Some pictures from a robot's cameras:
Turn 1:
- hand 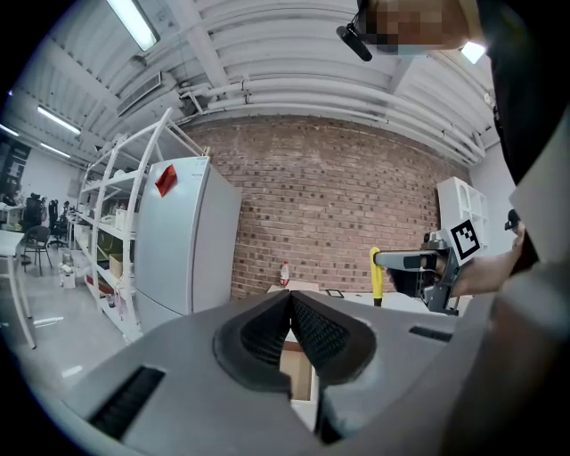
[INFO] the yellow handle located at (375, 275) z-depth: 208 mm
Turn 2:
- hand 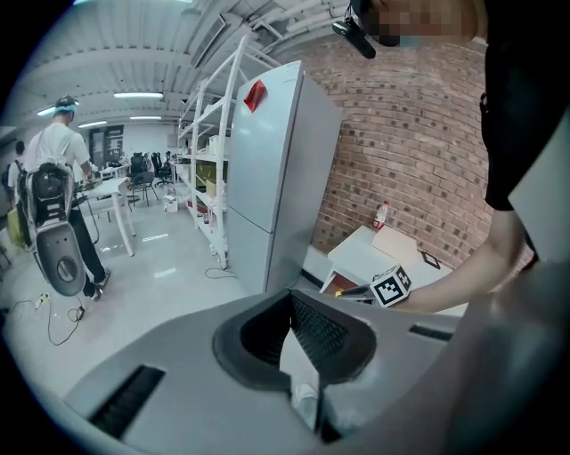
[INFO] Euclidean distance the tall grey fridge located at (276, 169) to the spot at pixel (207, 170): 1472 mm
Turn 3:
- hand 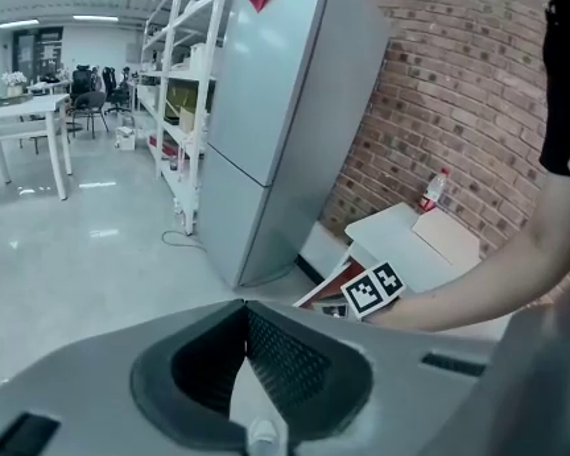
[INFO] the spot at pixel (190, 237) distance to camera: 1277 mm
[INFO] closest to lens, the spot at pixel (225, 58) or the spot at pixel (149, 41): the spot at pixel (225, 58)
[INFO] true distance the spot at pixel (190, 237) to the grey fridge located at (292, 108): 1081 mm
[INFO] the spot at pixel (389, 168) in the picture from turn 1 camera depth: 1161 mm
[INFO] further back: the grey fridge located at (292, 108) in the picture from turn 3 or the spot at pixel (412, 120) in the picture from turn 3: the spot at pixel (412, 120) in the picture from turn 3
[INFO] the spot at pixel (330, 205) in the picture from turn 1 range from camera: 1153 mm
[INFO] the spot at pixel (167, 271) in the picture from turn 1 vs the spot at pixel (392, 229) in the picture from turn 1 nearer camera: the spot at pixel (167, 271) in the picture from turn 1
